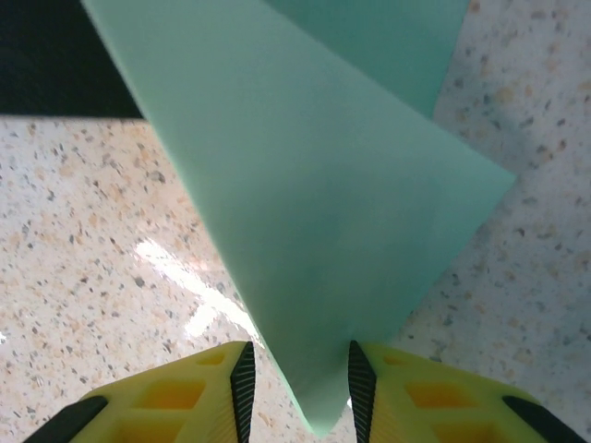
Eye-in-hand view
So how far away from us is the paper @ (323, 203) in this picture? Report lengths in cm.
9.5
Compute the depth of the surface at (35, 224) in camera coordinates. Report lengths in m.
0.132
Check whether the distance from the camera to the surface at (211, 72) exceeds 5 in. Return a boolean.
False
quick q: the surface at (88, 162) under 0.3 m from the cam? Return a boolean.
True
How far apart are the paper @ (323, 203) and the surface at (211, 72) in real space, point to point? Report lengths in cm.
4.3
